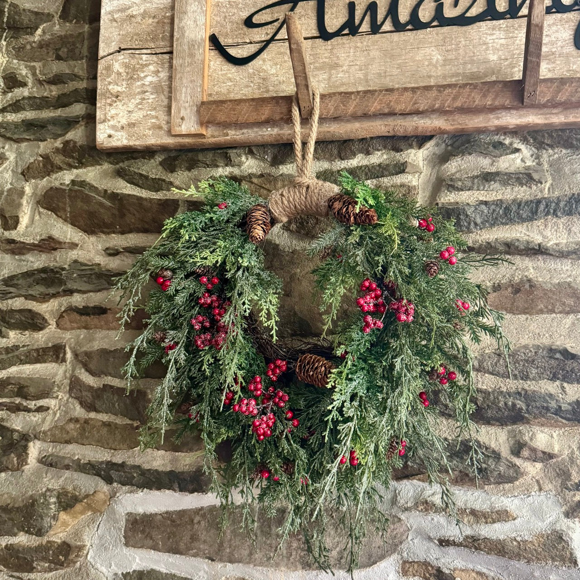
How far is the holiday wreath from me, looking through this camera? roughly 1090 millimetres
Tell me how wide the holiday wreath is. roughly 581 millimetres
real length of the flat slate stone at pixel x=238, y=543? roughly 447 millimetres
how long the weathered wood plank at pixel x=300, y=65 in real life roughly 156 millimetres
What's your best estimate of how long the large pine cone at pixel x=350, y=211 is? roughly 73 millimetres
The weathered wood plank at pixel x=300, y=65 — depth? roughly 1129 millimetres
